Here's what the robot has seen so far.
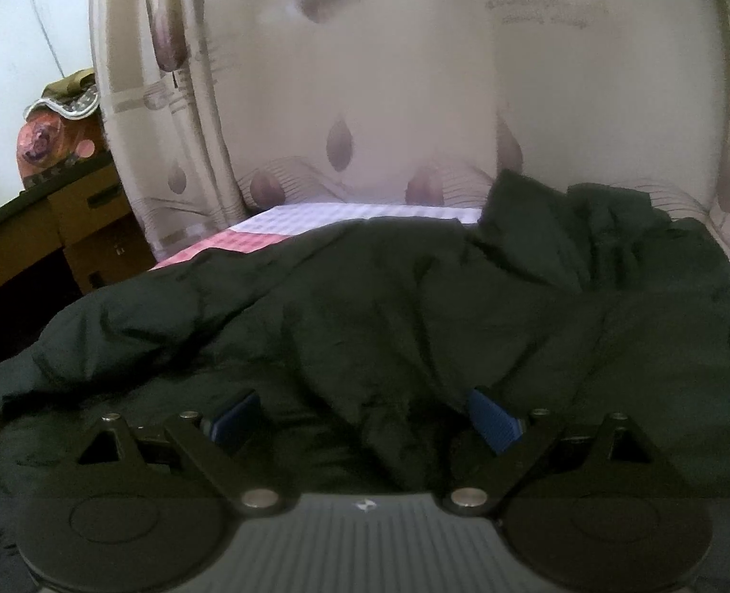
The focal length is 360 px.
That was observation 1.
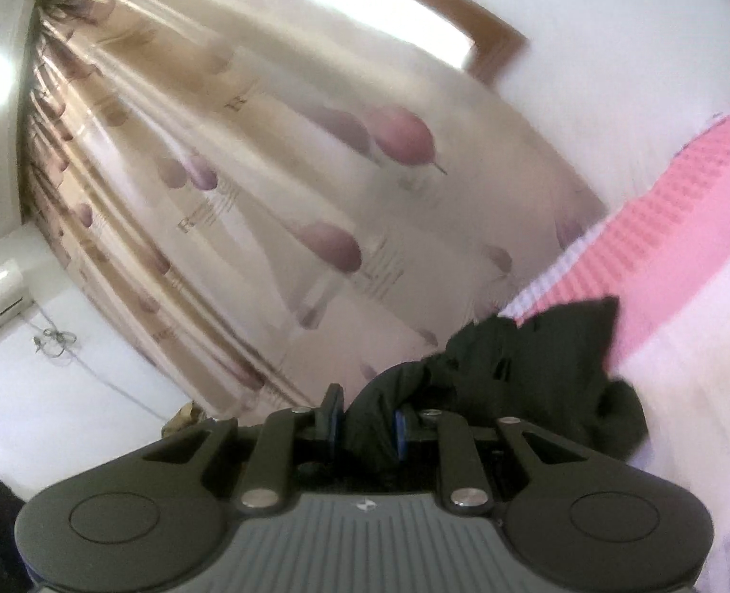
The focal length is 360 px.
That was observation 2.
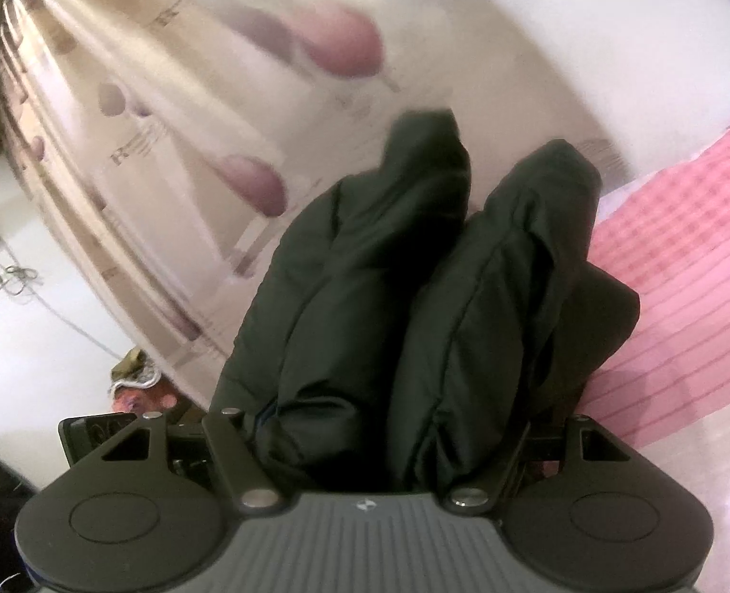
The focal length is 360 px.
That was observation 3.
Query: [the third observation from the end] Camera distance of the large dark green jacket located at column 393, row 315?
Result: 19.5 cm.
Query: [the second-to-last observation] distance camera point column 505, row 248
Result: 59.5 cm.
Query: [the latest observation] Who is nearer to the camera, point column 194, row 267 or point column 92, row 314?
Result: Point column 194, row 267.
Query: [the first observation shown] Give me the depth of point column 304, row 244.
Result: 25.3 cm.
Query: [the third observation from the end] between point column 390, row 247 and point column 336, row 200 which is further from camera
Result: Point column 336, row 200.
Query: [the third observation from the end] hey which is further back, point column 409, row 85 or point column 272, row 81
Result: Point column 272, row 81.
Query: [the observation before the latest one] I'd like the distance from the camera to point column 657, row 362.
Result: 25.9 cm.
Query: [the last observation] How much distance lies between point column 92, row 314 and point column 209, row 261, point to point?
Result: 118.6 cm.
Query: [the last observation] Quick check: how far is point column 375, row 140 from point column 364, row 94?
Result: 8.5 cm.
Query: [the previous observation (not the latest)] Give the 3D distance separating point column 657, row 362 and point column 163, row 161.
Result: 113.0 cm.
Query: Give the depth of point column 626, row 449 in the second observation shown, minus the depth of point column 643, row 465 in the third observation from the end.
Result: 16.2 cm.
